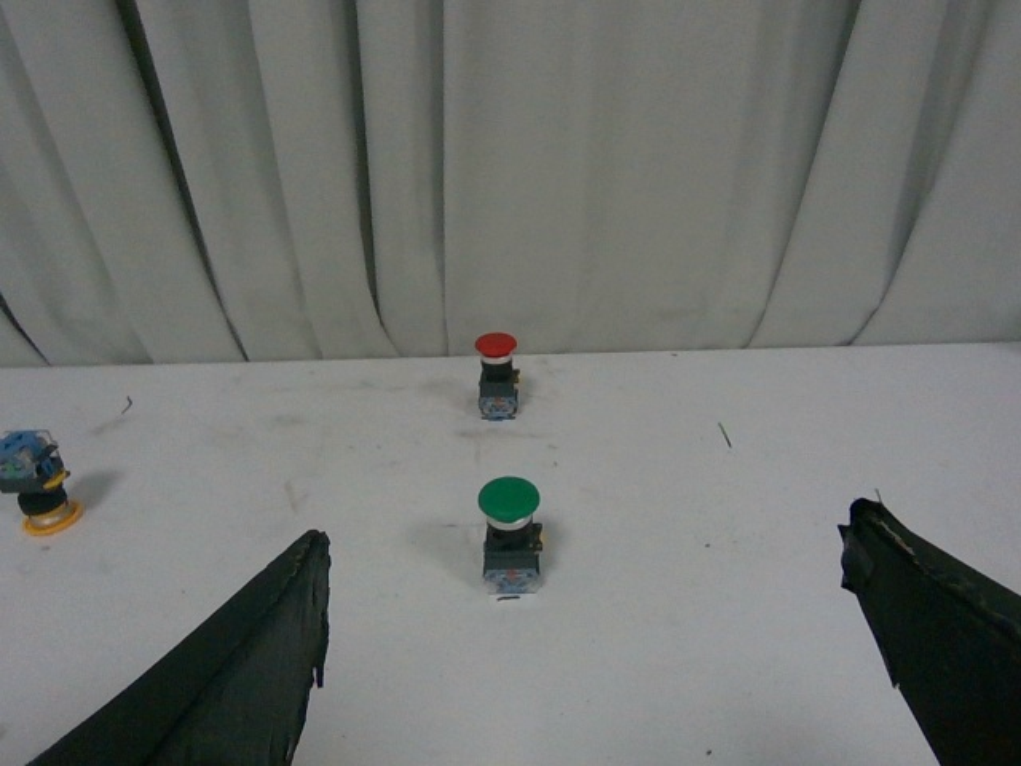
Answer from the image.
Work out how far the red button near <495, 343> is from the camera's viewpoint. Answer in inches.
about 22.6 inches

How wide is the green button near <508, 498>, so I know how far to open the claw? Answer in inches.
about 1.4 inches

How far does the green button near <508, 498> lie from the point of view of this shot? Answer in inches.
about 15.1 inches

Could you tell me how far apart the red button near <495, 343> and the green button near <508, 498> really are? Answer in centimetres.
about 21.8 centimetres

